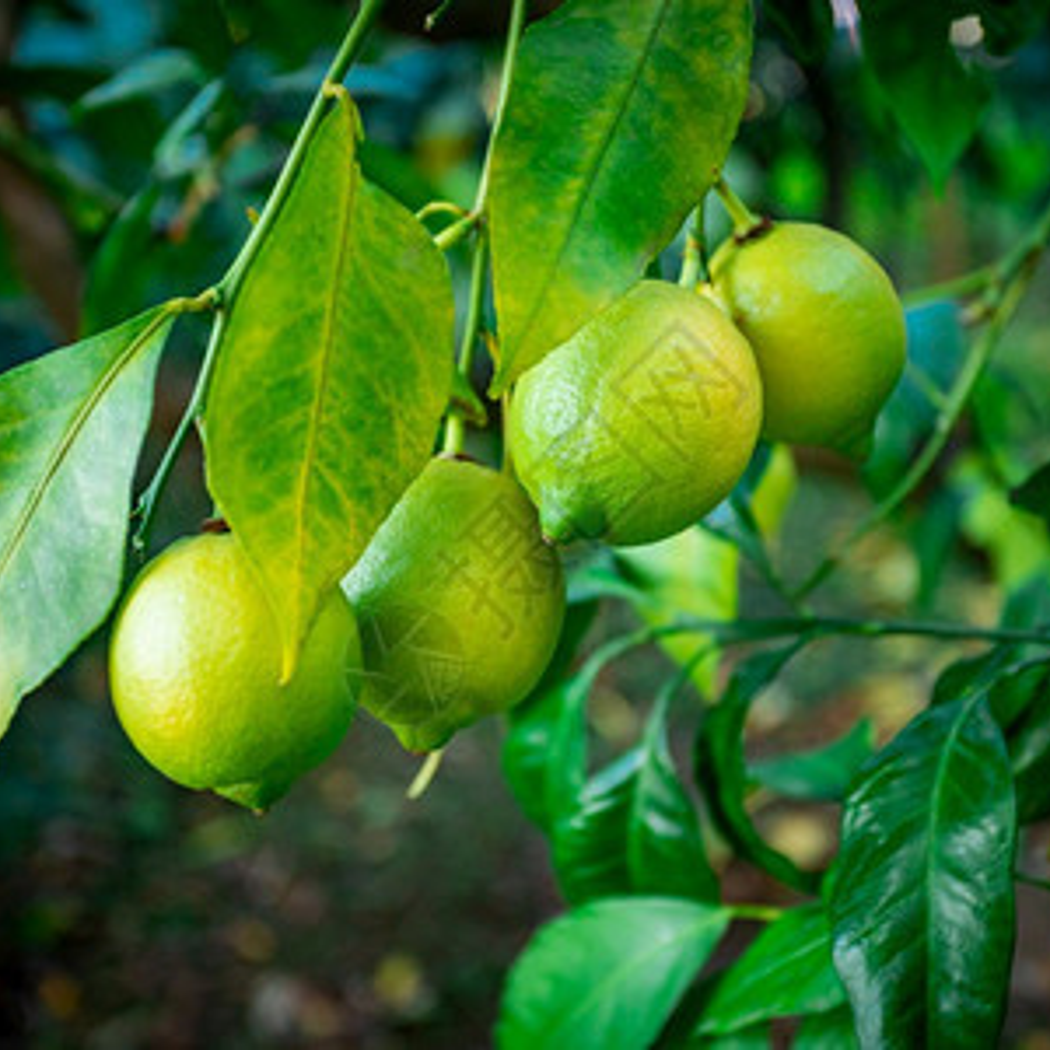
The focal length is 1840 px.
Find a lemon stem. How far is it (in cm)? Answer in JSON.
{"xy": [183, 421], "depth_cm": 41.8}
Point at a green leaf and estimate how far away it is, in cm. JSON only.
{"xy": [330, 376], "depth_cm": 40.8}
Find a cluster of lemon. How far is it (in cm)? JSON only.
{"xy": [502, 533], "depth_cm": 47.0}
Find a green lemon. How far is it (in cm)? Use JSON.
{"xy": [453, 603], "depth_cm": 45.1}
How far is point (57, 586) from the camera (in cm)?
42.6
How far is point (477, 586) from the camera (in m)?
0.46
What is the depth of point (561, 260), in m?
0.41
